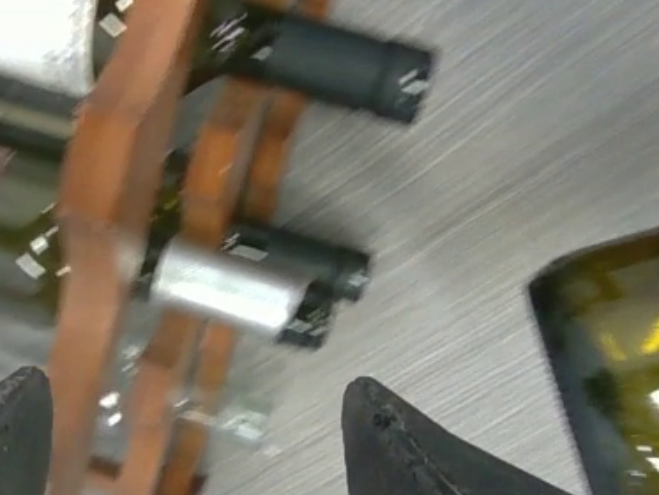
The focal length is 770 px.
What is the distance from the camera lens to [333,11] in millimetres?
422

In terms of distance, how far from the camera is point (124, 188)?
0.181 meters

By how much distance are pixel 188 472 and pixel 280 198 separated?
0.167 metres

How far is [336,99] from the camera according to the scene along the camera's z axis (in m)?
0.282

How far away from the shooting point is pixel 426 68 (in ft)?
0.912

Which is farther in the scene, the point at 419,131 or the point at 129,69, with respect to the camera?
the point at 419,131

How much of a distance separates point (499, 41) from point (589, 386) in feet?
0.856

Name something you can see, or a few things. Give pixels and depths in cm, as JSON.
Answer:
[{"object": "rack rail", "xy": [119, 211], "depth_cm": 18.2}]

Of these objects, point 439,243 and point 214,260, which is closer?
point 214,260

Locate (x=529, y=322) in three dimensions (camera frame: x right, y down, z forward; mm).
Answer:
(106, 41, 434)

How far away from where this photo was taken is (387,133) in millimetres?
428

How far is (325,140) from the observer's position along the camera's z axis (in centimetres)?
43.2

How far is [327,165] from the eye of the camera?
43.4cm

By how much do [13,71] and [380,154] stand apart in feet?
0.707

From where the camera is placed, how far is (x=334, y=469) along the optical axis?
0.456 m

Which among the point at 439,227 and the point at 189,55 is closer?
the point at 189,55

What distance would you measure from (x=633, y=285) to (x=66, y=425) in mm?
151

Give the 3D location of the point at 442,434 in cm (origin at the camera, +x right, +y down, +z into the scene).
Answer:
(1.5, 2.6, 10.7)
